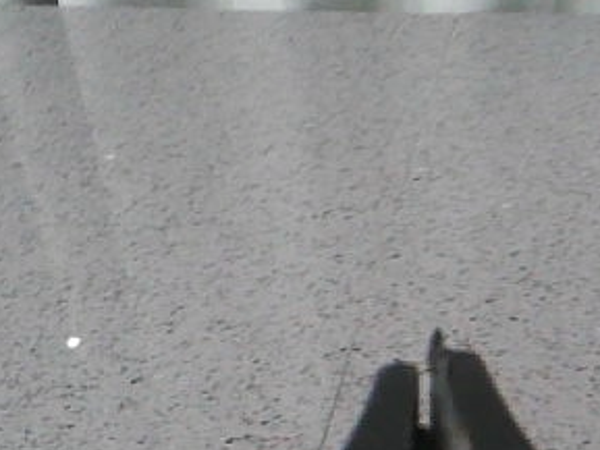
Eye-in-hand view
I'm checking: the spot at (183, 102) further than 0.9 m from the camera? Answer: No.
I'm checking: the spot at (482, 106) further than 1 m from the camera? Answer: No.
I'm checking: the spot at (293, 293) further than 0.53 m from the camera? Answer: No.
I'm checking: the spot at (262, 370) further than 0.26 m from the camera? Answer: Yes.
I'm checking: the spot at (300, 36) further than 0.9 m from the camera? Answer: No.
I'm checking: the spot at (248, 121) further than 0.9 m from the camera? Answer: No.
